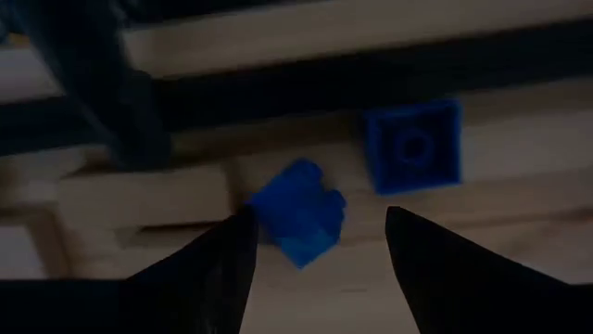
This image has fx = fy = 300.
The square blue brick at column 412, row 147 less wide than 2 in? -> yes
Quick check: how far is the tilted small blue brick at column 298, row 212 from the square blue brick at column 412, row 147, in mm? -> About 49 mm.
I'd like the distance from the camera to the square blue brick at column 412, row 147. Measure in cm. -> Roughly 11.2 cm.
